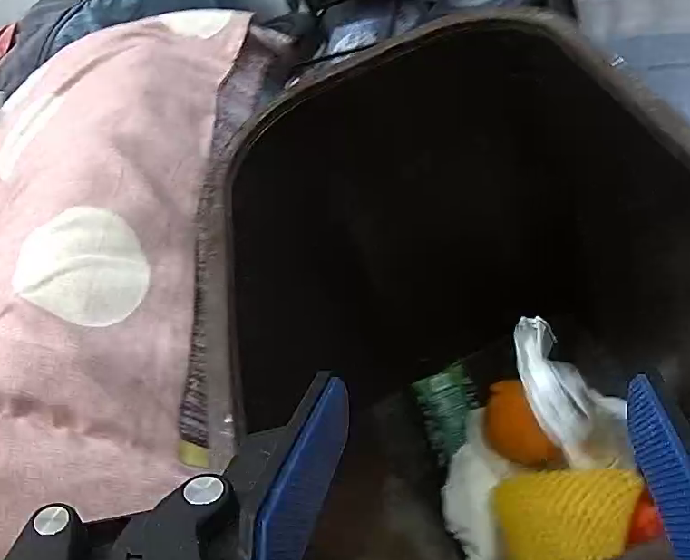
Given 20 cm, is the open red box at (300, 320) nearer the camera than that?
Can't see any open red box
Estimate how far from the lens the bin at (680, 139) is.
About 17.6 cm
At which pixel can you see a white wad, and how far away, in cm?
(481, 510), 34.2 cm
please estimate depth for the surface at (298, 256)
About 33.9 cm
